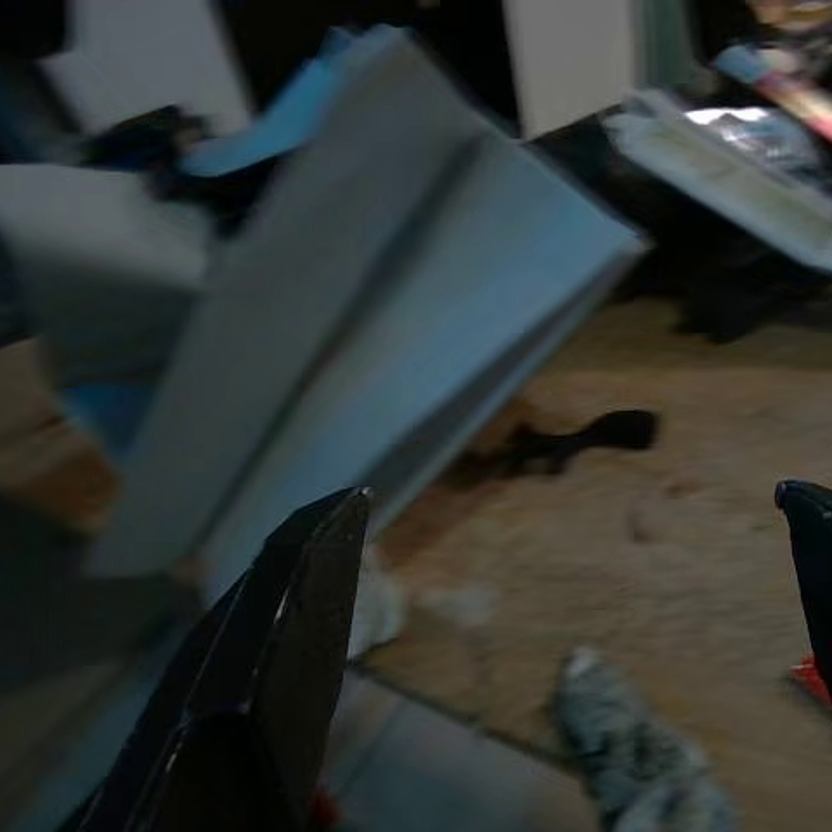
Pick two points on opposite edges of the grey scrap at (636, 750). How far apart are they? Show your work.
Physical size ≈ 2.9 cm
Edges: (583, 781), (673, 730)
Apparent size = √((673 - 583)² + (781 - 730)²) = 103 px
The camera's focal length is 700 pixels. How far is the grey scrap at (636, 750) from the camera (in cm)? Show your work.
Depth = focal length · physical size / apparent size = 700 · 2.9 / 103 = 19.7 cm
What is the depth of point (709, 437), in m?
0.305
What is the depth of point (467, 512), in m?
0.295
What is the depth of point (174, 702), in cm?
6.7
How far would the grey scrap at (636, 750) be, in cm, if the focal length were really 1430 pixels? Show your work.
Depth = focal length · physical size / apparent size = 1430 · 2.9 / 103 = 40.3 cm
